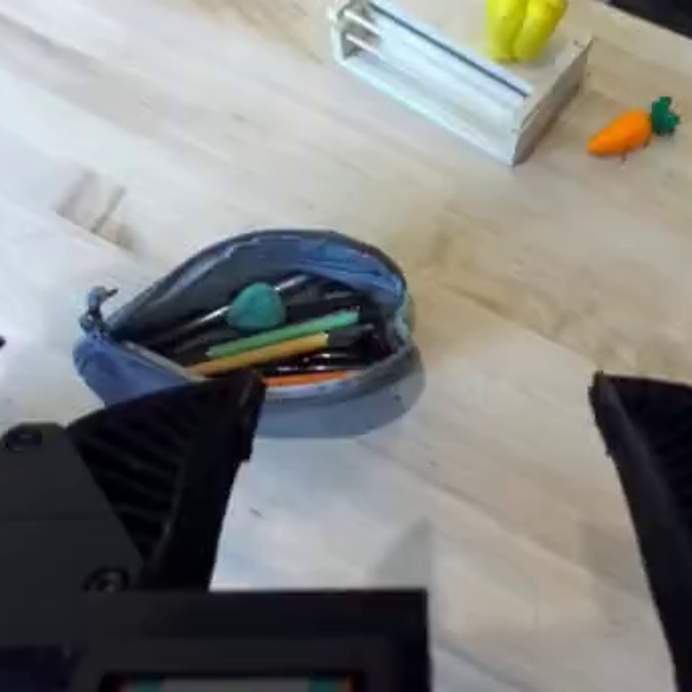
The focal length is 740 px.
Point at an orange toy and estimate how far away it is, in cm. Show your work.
Pixel: (626, 135)
Edges: (587, 148), (671, 113)
Apparent span = √((671 - 587)² + (148 - 113)²) = 91 px
Real span ≈ 7.4 cm
Distance = focal length × real span / apparent span = 740 × 7.4 / 91 = 60.2 cm
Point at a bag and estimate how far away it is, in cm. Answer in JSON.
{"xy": [252, 258], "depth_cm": 49.6}
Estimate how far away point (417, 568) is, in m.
0.508
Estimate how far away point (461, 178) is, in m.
0.608
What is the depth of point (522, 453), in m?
0.532
